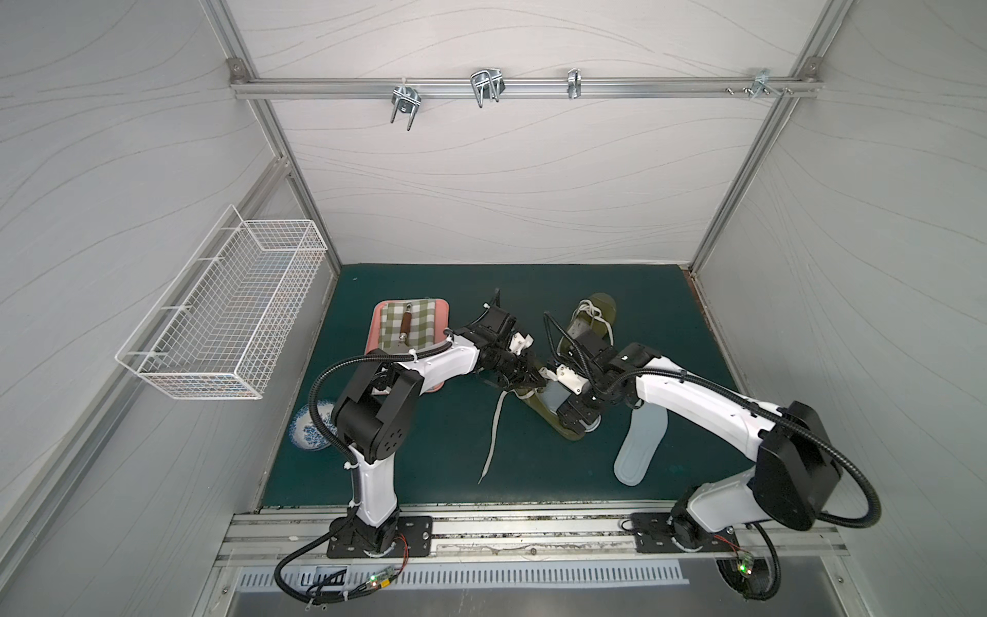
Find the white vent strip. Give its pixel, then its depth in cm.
(561, 576), 71.3 cm
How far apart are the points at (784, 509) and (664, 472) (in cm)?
40.6
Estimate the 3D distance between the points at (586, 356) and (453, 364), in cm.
24.1
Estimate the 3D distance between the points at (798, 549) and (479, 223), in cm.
106.3
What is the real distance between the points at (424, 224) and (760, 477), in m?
0.996
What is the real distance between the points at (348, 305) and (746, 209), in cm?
117.0
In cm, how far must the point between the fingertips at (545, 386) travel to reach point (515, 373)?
10.8
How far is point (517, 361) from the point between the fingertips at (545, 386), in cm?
11.2
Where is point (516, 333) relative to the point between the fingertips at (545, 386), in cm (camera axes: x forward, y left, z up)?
0.9, 6.6, 12.2
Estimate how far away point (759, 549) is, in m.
0.750
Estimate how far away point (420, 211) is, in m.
1.090
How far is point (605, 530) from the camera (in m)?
0.772
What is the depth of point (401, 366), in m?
0.538
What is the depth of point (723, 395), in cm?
50.7
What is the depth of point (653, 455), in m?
0.846
